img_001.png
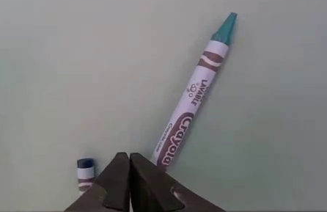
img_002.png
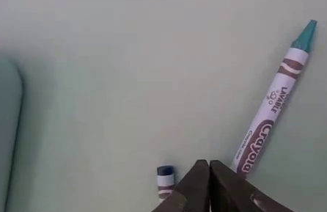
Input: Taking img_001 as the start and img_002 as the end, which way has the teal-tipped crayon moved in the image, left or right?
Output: right
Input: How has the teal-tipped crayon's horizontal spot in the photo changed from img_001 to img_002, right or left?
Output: right
